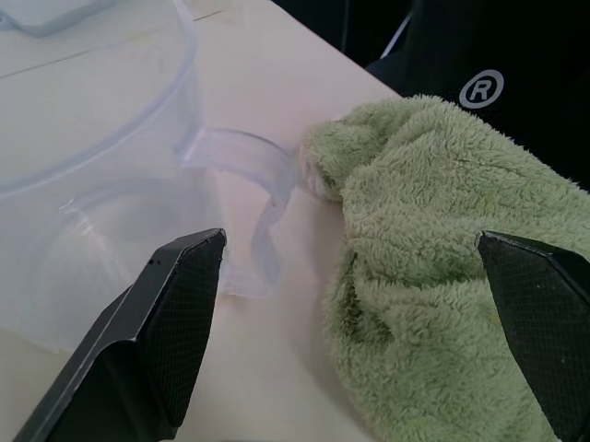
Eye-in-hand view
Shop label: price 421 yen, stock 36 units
[request] Range to the green towel at (442, 277), in cm?
[reply] 12.3 centimeters.
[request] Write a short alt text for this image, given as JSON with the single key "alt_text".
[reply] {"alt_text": "A clear plastic cup with a handle beside a fluffy green towel on a pale surface, with black gripper fingers in front"}
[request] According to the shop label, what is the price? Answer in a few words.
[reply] 421 yen
[request] Estimate the distance that separates point (312, 160) and point (388, 105). In cm, please.
[reply] roughly 4.5 centimeters
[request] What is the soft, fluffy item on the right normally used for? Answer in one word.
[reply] Drying
[request] From the green towel at (442, 277), how far is point (350, 410), in cm?
[reply] Close to 6.3 centimeters.
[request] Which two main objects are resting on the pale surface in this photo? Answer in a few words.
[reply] Clear plastic cup, green towel
